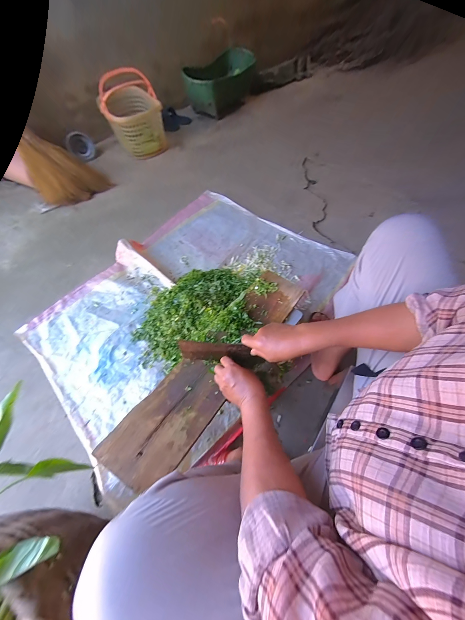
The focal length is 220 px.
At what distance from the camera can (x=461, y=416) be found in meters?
0.191

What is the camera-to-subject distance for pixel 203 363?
55.7 cm

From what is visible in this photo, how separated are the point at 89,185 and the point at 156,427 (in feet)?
4.362

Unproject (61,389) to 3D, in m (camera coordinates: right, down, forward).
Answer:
(-0.580, 0.270, 0.756)

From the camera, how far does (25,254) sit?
1079 mm

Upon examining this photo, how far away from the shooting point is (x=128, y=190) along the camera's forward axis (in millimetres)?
1181

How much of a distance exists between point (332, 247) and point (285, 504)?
946 millimetres

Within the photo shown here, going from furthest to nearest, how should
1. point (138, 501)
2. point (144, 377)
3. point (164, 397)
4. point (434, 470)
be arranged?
point (144, 377) → point (164, 397) → point (138, 501) → point (434, 470)

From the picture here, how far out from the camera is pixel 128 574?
0.226 m

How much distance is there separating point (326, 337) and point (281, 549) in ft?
0.926

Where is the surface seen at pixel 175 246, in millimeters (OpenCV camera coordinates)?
(-267, -298, 1038)

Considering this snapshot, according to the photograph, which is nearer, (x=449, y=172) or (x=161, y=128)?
(x=449, y=172)

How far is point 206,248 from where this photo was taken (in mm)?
1020

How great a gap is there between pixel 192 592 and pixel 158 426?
30.4 cm

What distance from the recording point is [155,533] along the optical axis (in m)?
0.247

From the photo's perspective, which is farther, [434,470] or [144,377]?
[144,377]

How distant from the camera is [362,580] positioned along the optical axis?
0.167m

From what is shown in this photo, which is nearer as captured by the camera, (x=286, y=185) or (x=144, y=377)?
(x=144, y=377)

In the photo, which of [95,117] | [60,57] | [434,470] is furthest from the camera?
[95,117]

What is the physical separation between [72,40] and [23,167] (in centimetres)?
73.0

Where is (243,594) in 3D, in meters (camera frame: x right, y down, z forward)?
(0.010, 0.265, 0.207)

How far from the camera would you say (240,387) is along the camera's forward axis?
0.435 meters

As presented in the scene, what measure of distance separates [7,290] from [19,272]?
0.320 ft
